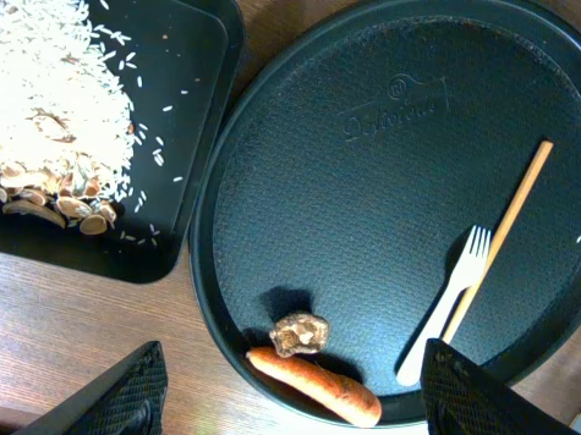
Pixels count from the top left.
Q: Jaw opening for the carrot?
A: 2.5cm
